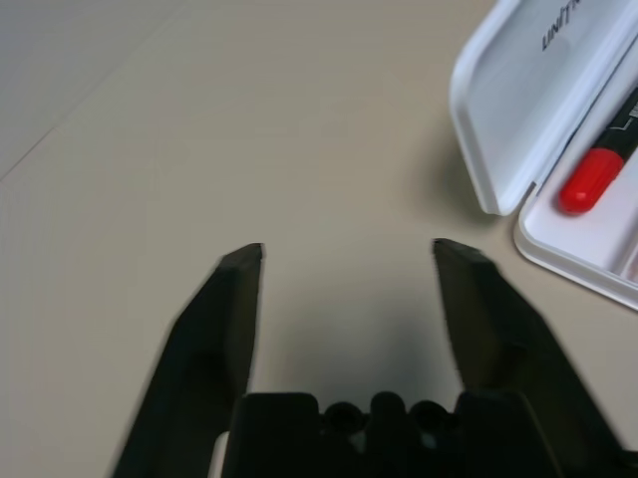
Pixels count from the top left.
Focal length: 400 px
> how far apart the point at 495,175 and the point at 598,74
I need it in millimetres. Digits only.
101
> Report the depth value at the point at 27,312. I need it in millimetres. Digits only.
278
> how far is it the point at 618,388 to the point at 612,362
I need it in millimetres. Digits only.
11
> When you look at this picture and think about how far things are from the camera, which would you say is nearer, the point at 618,388 or the point at 598,74?
point at 618,388
> Is the point at 563,432 nearer the camera than the point at 612,362, or is it the reverse?
point at 563,432
> Work out how far the point at 495,175 is from the camera's viewpoint. I need it in millimetres. Digits only.
171
> What distance is the point at 491,414 from the camera at (millimetres)? Digits only.
61
